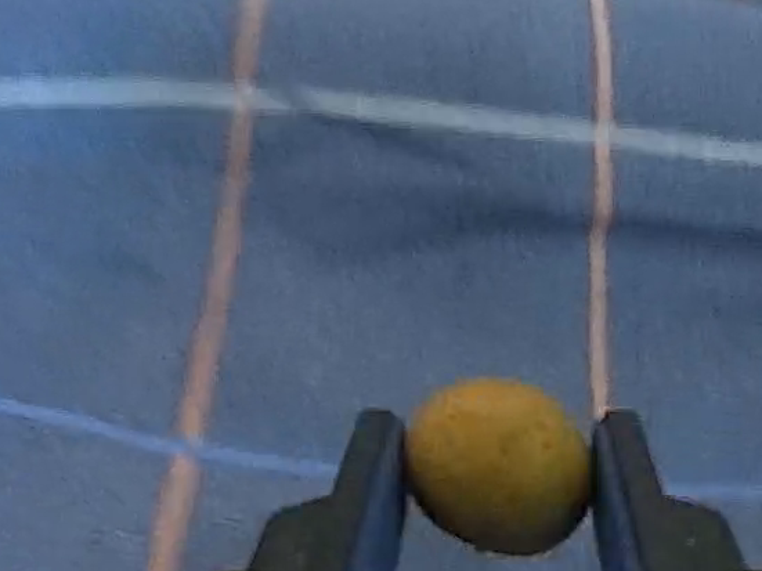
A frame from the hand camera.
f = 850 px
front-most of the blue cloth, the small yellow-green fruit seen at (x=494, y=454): The small yellow-green fruit.
